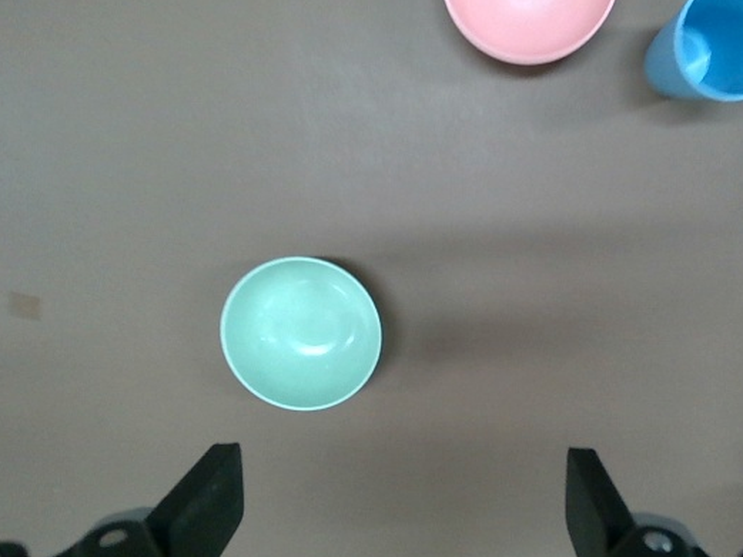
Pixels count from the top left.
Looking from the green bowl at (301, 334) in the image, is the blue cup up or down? up
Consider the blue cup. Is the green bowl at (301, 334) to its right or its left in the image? left
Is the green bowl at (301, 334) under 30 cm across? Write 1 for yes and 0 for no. 1
